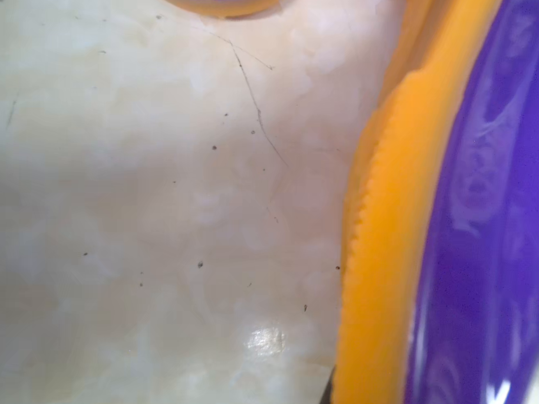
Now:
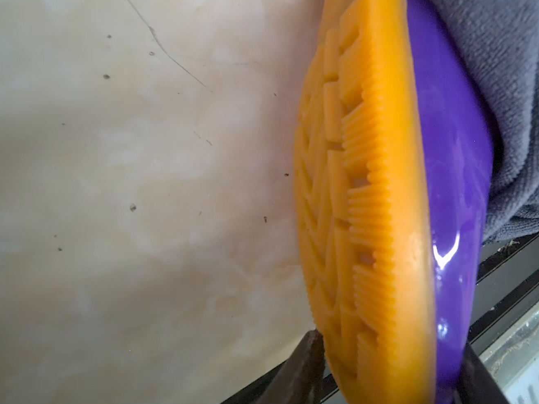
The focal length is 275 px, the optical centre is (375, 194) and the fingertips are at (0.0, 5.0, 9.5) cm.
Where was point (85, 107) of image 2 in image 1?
[191, 171]
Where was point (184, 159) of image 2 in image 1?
[251, 231]
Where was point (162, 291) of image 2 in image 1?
[199, 349]
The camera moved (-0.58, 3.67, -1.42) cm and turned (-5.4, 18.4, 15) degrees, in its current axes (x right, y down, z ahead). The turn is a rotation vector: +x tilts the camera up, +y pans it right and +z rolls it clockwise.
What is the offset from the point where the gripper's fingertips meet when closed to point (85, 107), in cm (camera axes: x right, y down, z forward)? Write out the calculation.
In image 1: (191, 171)
Lens distortion: small
With the camera's turn undone = (191, 171) rotated by (5.4, -18.4, -15) degrees = (16, 213)
Disparity in y = 213 − 107 = 106 px
Pixels from centre = 213 − 194 = 19 px
Depth = (focal length × move down − pixels from centre × move ahead) ÷ disparity = (275 × 3.67 − 19 × (-1.42)) ÷ 106 = (1009.25 − (-26.98)) ÷ 106 = 1036.23 ÷ 106 = 9.8 cm
Right of the camera ≈ -10.4 cm
Down from the camera ≈ -2.9 cm
Offset = (right, down, depth) − fingertips = (-10.4, -2.9, 9.8) − (0.0, 5.0, 9.5) = (-10.4, -7.9, 0.3) cm
If I closed now, would that point be between the fingertips? no
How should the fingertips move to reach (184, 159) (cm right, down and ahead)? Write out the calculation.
In image 1: (251, 231)
Lens distortion: small
With the camera's turn undone = (251, 231) rotated by (5.4, -18.4, -15) degrees = (141, 261)
Disparity in y = 261 − 159 = 102 px
Pixels from centre = 261 − 194 = 67 px
Depth = (focal length × move down − pixels from centre × move ahead) ÷ disparity = (275 × 3.67 − 67 × (-1.42)) ÷ 102 = (1009.25 − (-95.14)) ÷ 102 = 1104.39 ÷ 102 = 10.8 cm
Right of the camera = (x − centre x) × depth ÷ focal length = (184 − 375) × 10.8 ÷ 275 = -7.5 cm
Down from the camera = (y − centre y) × depth ÷ focal length = (159 − 194) × 10.8 ÷ 275 = -1.4 cm
Offset = (right, down, depth) − fingertips = (-7.5, -1.4, 10.8) − (0.0, 5.0, 9.5) = (-7.5, -6.4, 1.3) cm
If I closed now, would that point be between the fingertips? no
